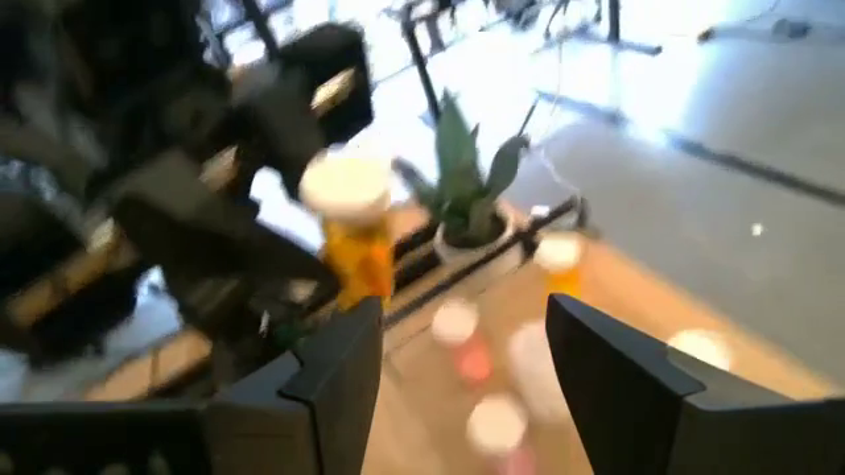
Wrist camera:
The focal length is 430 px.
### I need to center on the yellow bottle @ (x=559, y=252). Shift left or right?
right

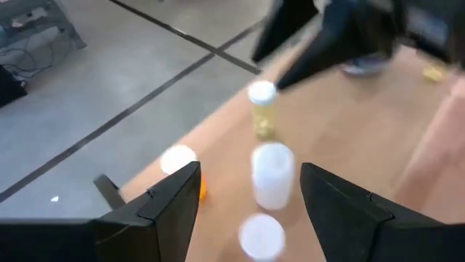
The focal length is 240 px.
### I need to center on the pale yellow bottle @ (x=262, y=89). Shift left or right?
right

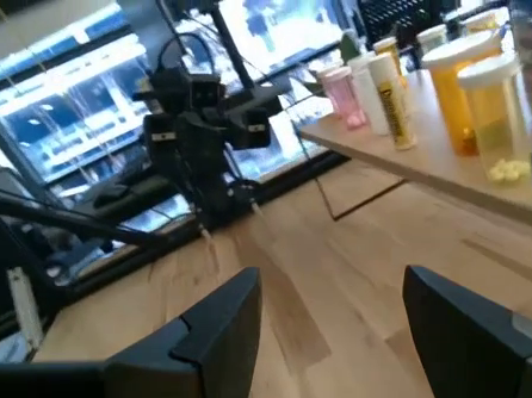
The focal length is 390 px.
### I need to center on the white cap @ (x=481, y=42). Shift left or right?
right

